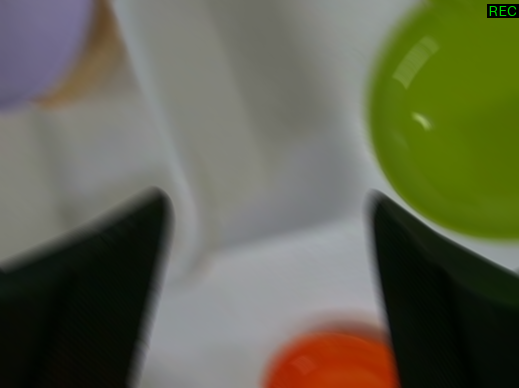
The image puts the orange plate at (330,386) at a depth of 34.1 centimetres.
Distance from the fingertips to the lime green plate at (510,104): 18.9 centimetres.
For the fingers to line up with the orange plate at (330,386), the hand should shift 3.8 centimetres to the right.
